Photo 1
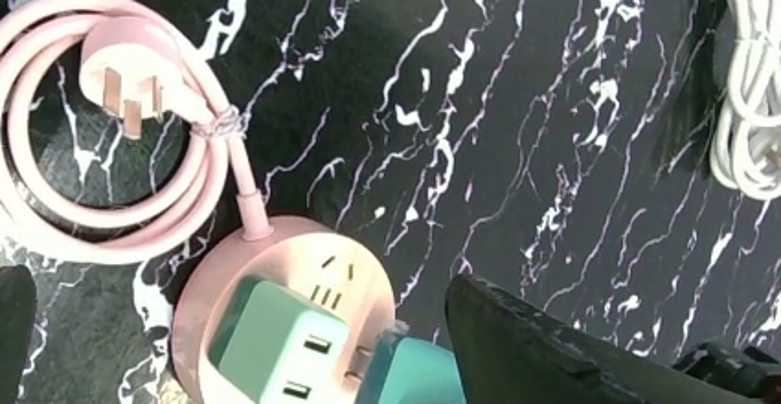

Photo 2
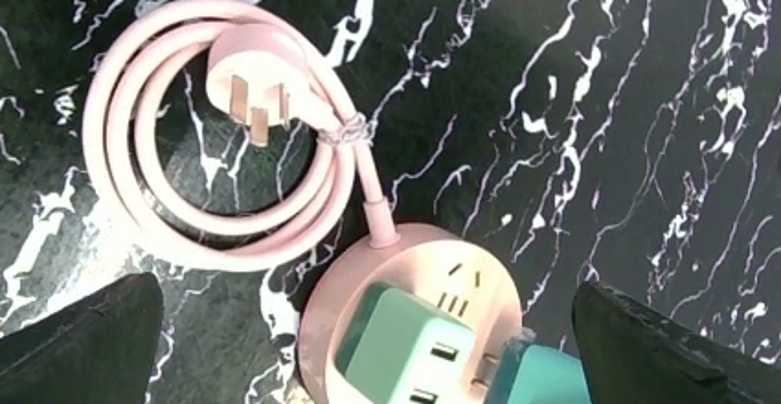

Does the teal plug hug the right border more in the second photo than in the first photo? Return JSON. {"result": "yes"}
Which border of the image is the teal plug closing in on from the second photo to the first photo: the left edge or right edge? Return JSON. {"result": "left edge"}
